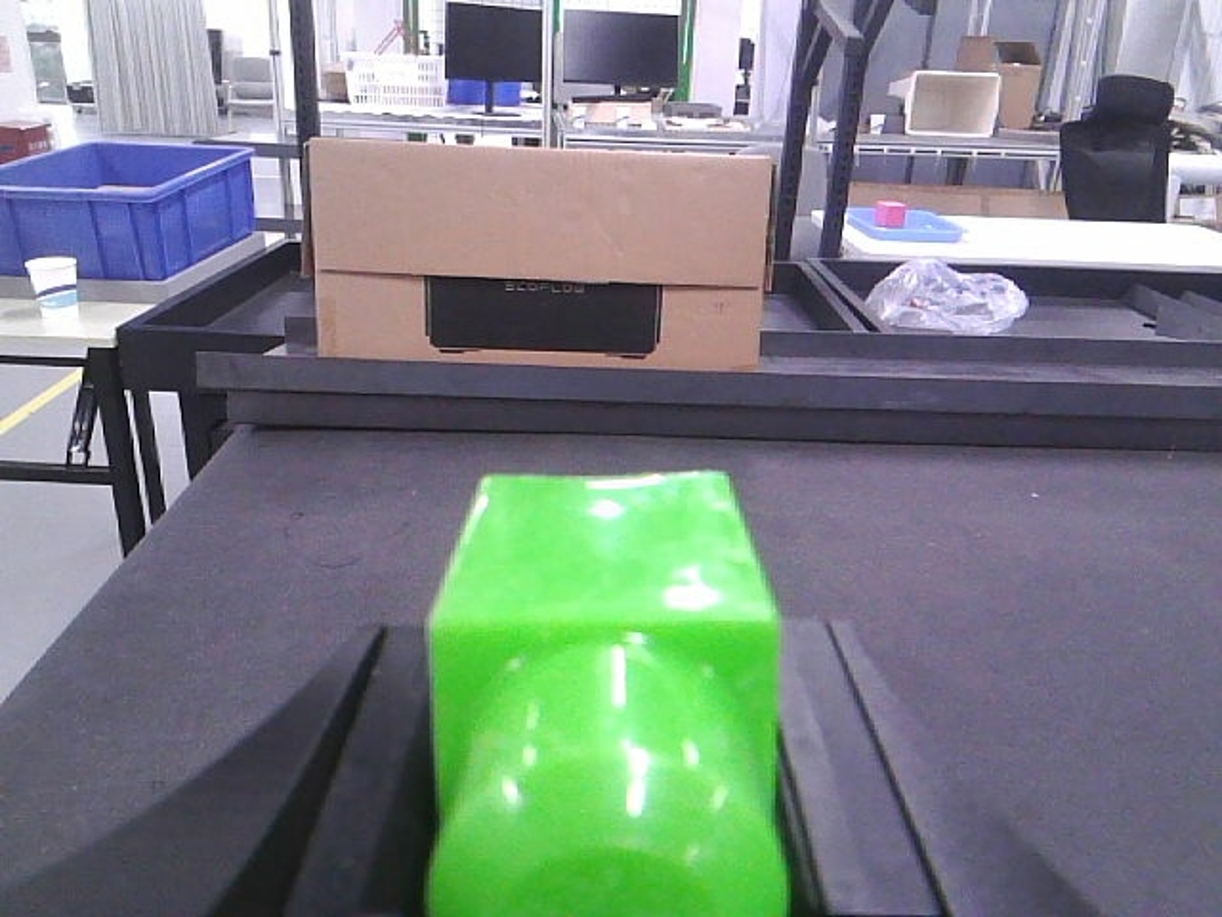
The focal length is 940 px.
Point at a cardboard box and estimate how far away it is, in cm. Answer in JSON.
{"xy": [543, 260], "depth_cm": 94.0}
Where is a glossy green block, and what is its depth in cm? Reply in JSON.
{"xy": [604, 554], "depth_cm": 9.4}
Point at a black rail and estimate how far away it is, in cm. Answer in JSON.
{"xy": [724, 394], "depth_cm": 97.0}
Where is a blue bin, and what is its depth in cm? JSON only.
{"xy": [126, 199], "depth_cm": 141.0}
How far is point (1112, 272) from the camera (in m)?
1.93
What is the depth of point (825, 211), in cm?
188.5
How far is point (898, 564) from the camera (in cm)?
77.6
